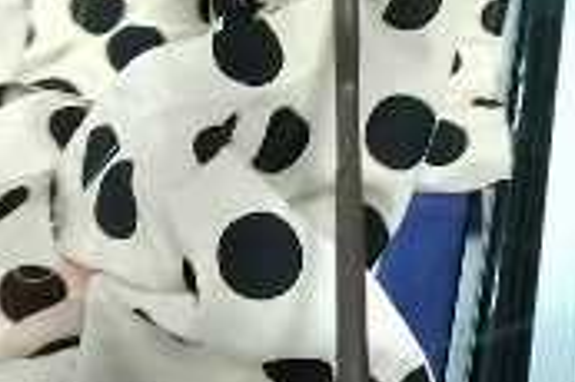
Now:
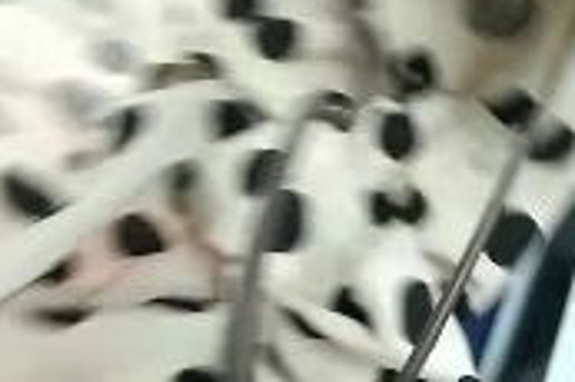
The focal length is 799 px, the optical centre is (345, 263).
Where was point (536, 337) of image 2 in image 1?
[527, 155]
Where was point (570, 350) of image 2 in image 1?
[568, 155]
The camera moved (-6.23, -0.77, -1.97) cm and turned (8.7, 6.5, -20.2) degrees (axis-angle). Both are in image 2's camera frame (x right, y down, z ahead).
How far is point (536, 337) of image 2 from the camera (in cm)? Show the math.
Match in image 1: (527, 155)
Lens distortion: small
Without the rotation = (527, 155) rotated by (-8.7, -6.5, 20.2) degrees = (439, 328)
Disparity in x = 439 - 536 = -97 px
Pixels from centre = 439 - 345 = 94 px
Depth = (focal length × move right - pixels from centre × move ahead) / disparity = (799 × (-6.23) - 94 × (-1.97)) / (-97) = (-4977.77 - (-185.18)) / (-97) = -4792.59 / (-97) = 49.4 cm
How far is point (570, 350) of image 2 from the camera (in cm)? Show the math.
Match in image 1: (568, 155)
Lens distortion: small
Without the rotation = (568, 155) rotated by (-8.7, -6.5, 20.2) degrees = (476, 341)
Disparity in x = 476 - 570 = -94 px
Pixels from centre = 476 - 345 = 131 px
Depth = (focal length × move right - pixels from centre × move ahead) / disparity = (799 × (-6.23) - 131 × (-1.97)) / (-94) = (-4977.77 - (-258.07)) / (-94) = -4719.7 / (-94) = 50.2 cm
